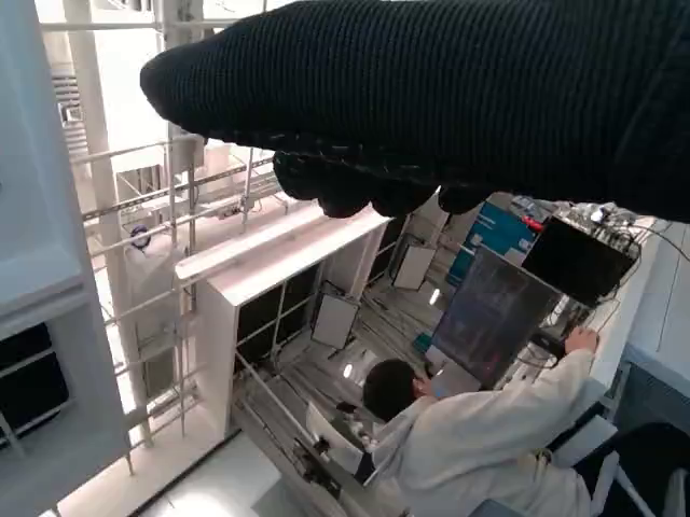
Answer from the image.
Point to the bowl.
I can't see the bowl here.
please estimate depth for point [392, 461]
Tell me briefly.
1.108 m or so.
Between point [350, 53] and point [546, 80], how far is it? Tell me briefly.
0.027 m
Between the glove seen at [432, 97] and point [472, 38], what's the distance? Answer in a sentence.
That's roughly 0.009 m.
